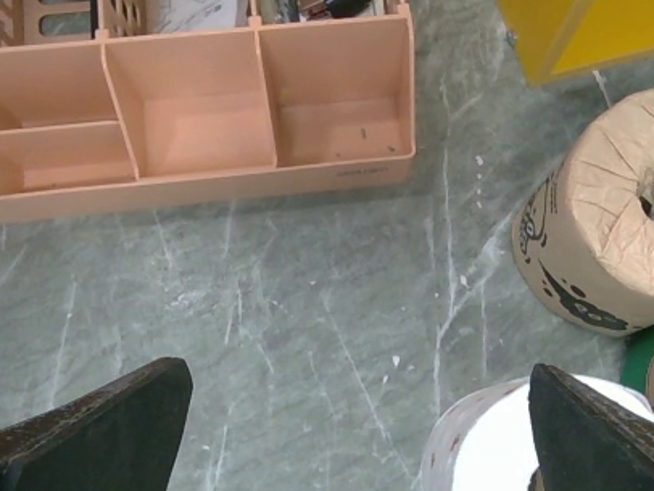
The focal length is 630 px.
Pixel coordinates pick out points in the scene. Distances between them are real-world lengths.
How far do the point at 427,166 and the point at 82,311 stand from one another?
0.238 meters

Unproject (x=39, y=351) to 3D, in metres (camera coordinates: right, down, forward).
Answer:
(-0.176, 0.066, 0.397)

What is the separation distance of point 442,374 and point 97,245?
0.232 meters

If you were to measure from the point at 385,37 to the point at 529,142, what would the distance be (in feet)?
0.421

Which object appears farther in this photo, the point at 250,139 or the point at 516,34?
the point at 516,34

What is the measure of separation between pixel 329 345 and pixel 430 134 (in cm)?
15.7

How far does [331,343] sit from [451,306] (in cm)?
8.0

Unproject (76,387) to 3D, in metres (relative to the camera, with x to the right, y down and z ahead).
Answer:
(-0.152, 0.087, 0.391)

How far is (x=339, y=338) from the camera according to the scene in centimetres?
39.3

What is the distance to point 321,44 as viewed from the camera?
366 mm

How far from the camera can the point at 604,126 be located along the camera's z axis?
0.303m

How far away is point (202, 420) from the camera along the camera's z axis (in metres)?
0.383

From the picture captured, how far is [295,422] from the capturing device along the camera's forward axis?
0.380m

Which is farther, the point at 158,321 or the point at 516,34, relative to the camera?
the point at 516,34

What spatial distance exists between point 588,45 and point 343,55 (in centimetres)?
17.9

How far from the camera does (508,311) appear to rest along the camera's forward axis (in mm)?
393

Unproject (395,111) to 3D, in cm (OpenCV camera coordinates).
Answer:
(4.6, -8.9, 42.8)

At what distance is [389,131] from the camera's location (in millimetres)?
425

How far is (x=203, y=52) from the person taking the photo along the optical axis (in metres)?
0.364

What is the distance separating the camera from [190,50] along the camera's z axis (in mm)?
361
